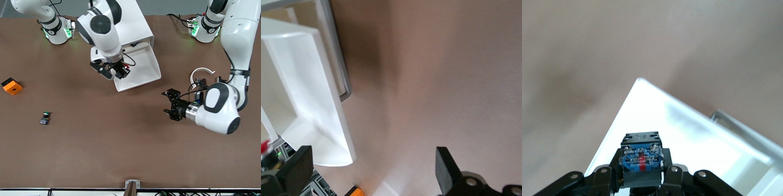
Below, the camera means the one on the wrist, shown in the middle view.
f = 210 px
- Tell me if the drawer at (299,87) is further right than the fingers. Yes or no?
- No
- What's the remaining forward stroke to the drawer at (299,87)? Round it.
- ~25 centimeters
